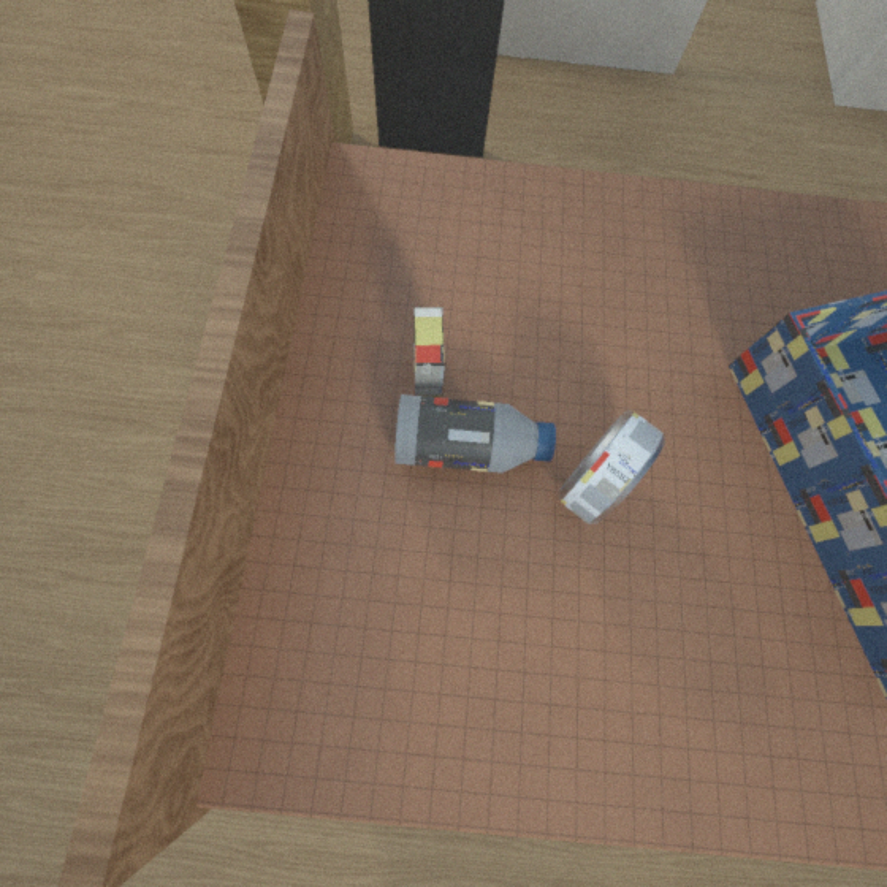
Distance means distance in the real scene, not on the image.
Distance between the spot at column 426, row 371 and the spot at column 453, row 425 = 4.6 cm
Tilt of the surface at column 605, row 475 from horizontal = 33°
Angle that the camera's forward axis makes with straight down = 19°
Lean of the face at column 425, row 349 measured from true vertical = 90°
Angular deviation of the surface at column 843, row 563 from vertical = 0°
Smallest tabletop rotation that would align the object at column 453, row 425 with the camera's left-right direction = 4°
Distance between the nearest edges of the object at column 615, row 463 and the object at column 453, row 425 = 1.9 cm
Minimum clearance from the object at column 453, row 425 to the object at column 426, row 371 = 0.9 cm
